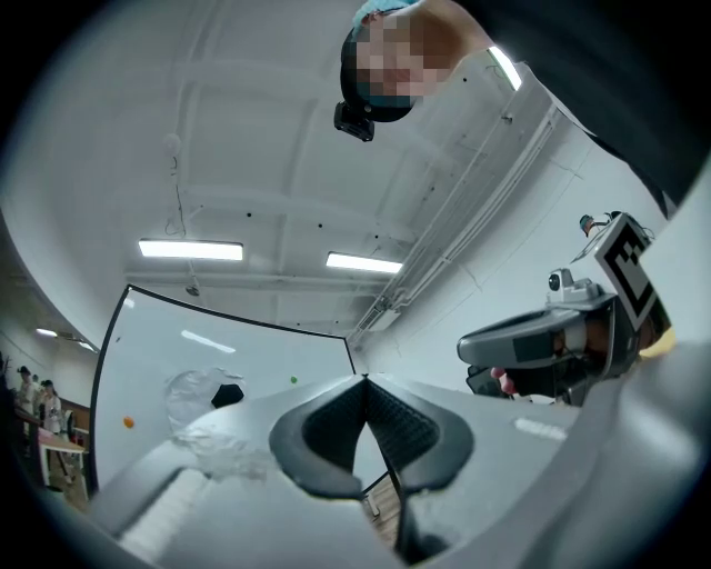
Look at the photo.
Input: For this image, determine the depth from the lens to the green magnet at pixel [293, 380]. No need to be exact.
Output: 0.7 metres
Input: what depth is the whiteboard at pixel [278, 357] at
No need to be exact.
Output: 0.7 metres
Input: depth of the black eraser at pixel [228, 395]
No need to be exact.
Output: 0.4 metres
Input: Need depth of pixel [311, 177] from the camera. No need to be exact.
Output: 2.1 metres
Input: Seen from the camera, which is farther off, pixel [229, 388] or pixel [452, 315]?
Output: Pixel [452, 315]
